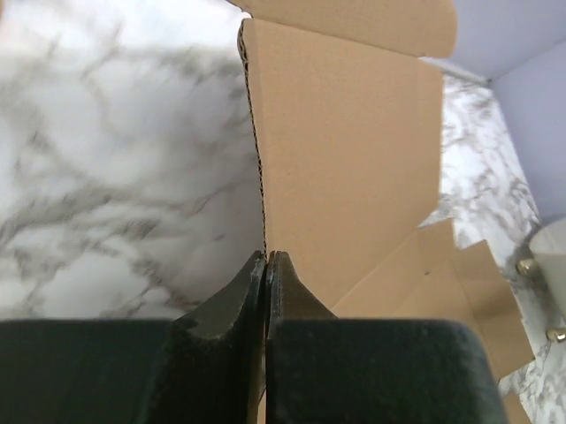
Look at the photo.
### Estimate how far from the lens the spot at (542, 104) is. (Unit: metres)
I'd say 0.741 metres.

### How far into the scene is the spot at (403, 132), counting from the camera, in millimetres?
Close to 323 millimetres.

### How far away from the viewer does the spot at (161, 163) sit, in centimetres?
Its depth is about 25.3 centimetres.

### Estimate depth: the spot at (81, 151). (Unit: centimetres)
It's 22.3 centimetres away.

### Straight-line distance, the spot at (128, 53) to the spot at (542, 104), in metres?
It's about 0.836 metres.

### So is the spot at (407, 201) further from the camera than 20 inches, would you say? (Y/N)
N

